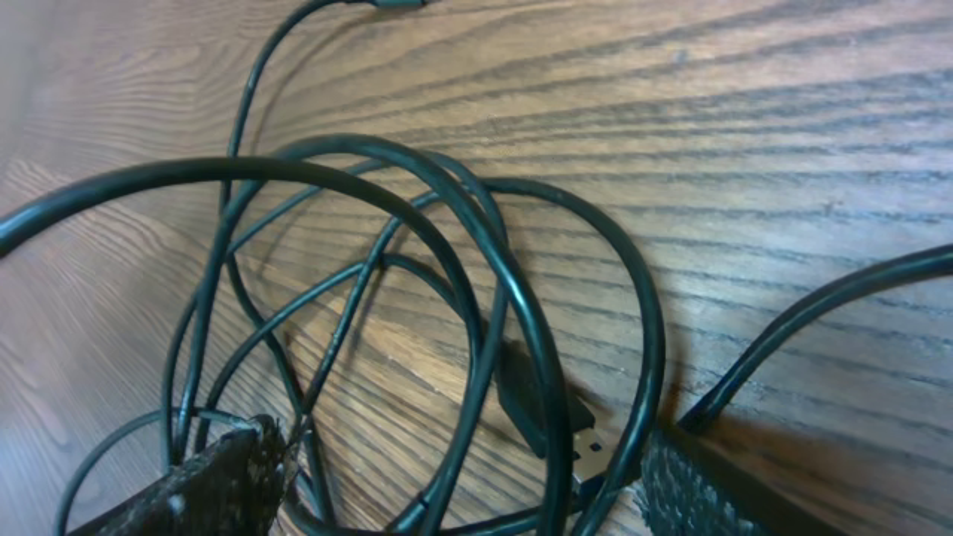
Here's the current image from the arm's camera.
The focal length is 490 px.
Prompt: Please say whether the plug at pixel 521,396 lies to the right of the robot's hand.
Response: yes

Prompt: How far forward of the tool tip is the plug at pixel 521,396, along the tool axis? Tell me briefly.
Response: The axial distance from the jaws to the plug at pixel 521,396 is 3.2 centimetres.

